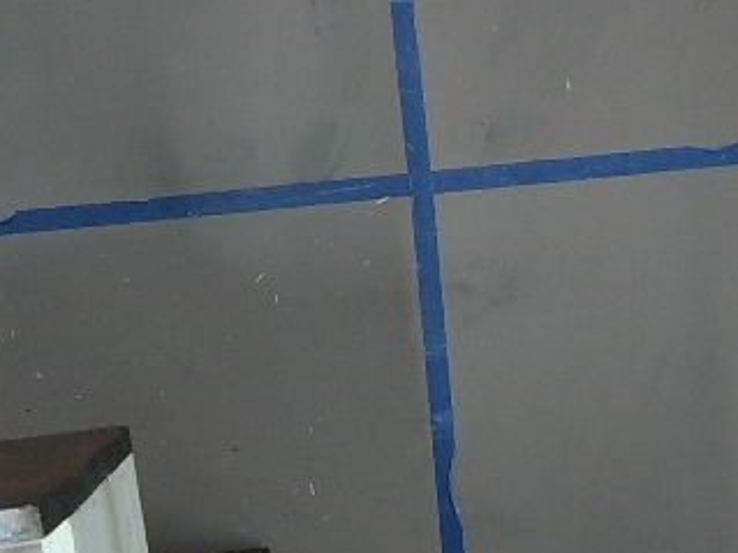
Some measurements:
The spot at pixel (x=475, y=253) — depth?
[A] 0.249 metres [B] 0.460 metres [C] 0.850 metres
B
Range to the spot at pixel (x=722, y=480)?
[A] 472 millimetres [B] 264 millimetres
A
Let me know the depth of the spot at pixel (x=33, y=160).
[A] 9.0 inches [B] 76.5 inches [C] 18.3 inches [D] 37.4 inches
C
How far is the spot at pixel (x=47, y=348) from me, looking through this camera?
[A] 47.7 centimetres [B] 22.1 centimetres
A
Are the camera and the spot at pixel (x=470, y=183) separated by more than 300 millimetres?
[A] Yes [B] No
A
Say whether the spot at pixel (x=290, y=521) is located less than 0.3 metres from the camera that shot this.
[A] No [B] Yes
A
